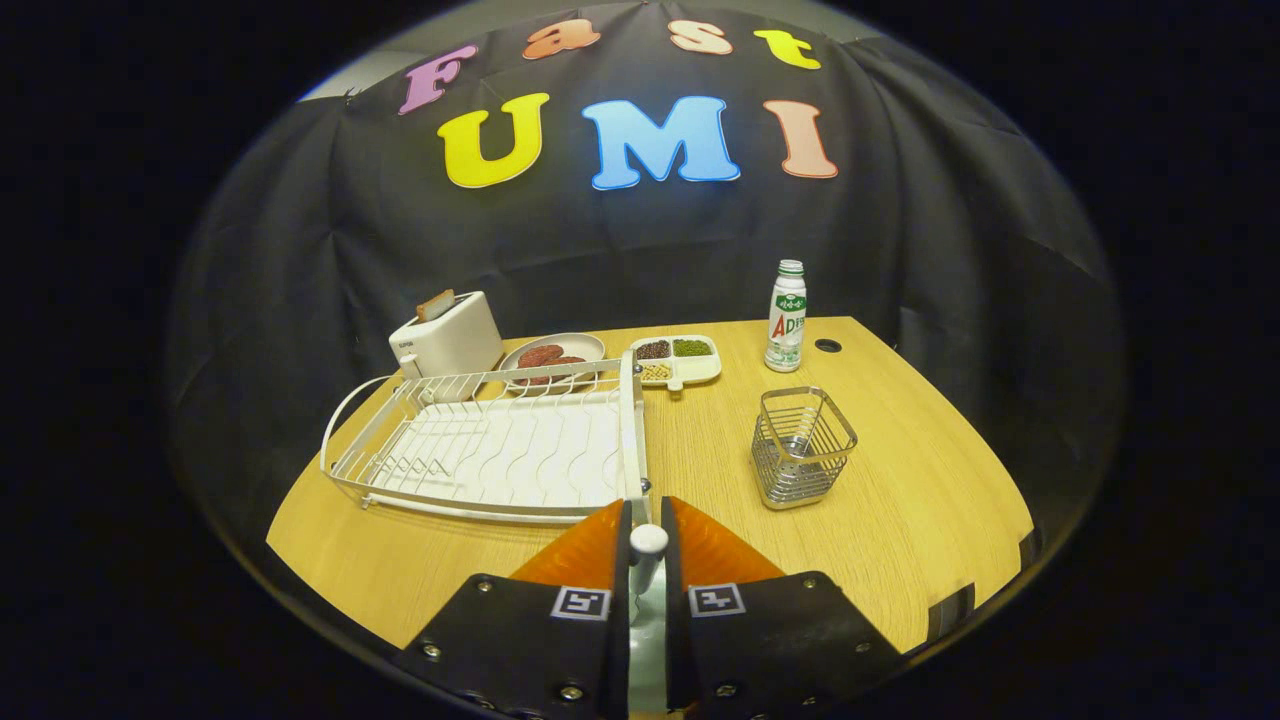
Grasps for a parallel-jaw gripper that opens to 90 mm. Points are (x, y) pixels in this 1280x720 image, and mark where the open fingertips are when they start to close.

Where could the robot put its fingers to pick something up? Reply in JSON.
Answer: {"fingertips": [[752, 423], [832, 420]]}

